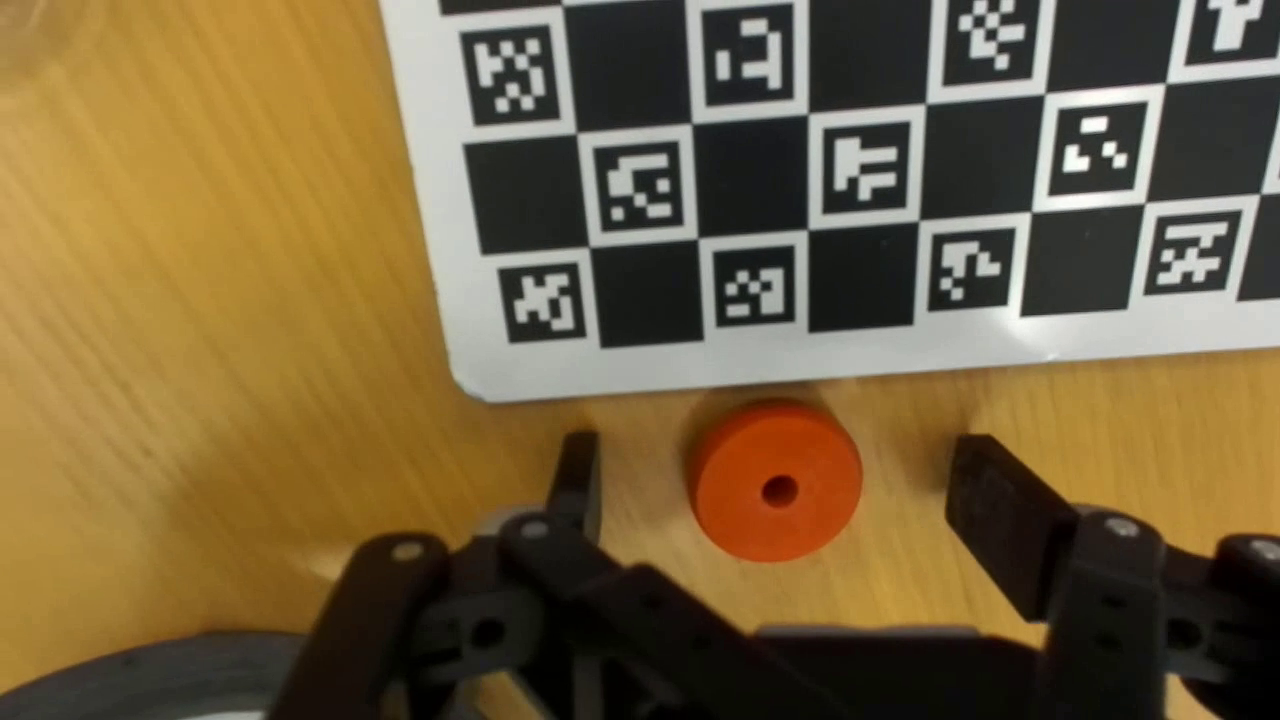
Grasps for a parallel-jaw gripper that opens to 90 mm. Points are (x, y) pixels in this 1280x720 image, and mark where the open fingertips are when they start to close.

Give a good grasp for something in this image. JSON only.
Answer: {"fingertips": [[646, 523], [895, 417]]}

